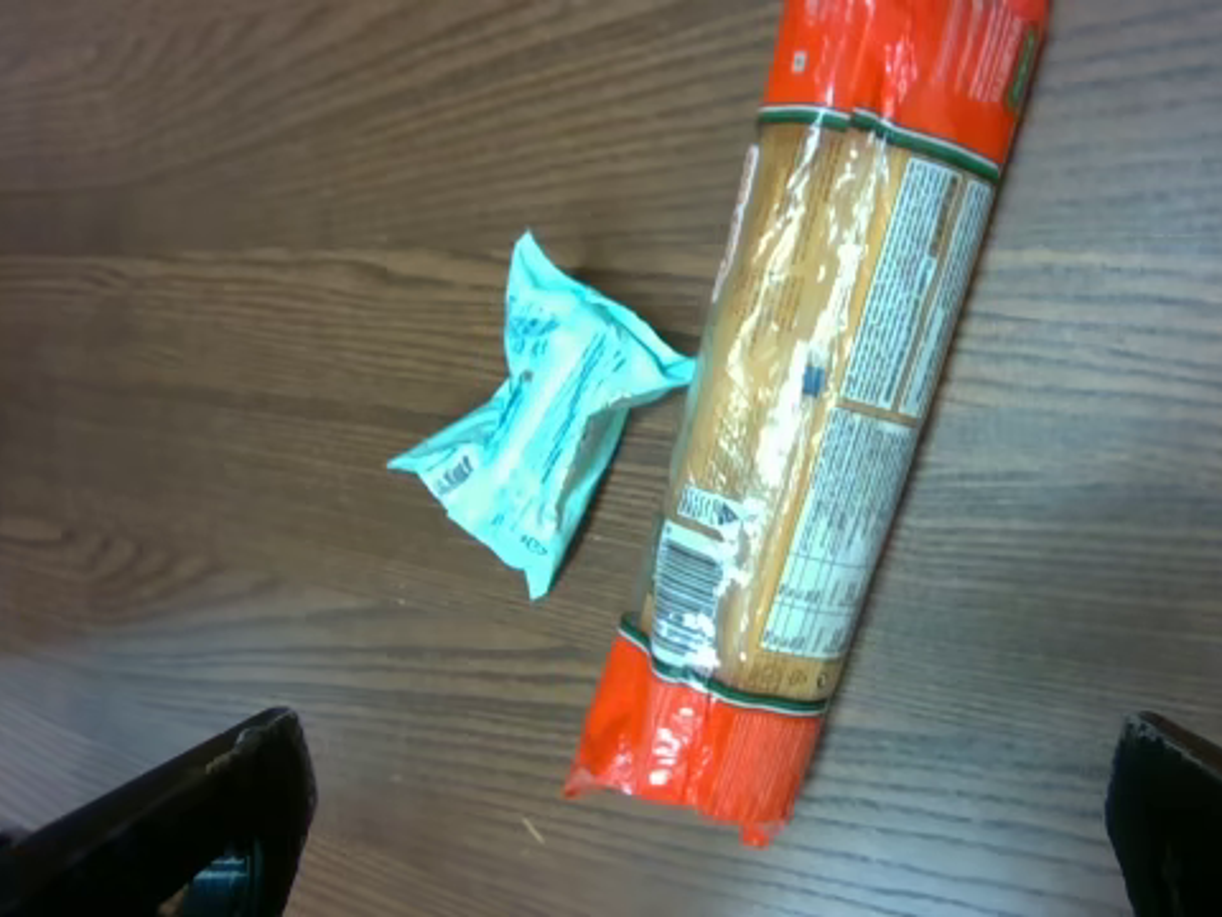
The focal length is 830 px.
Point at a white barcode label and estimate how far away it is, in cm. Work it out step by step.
Position in the image: (688, 584)
Edge pixels: (680, 662), (695, 533)
Apparent size = sqrt((695 - 680)^2 + (662 - 533)^2) = 130 px
Actual size: about 4.3 cm
Distance = focal length * actual size / apparent size = 830 * 4.3 / 130 = 27.5 cm
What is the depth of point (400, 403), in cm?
38.2
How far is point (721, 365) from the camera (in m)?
0.264
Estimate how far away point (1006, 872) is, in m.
0.275
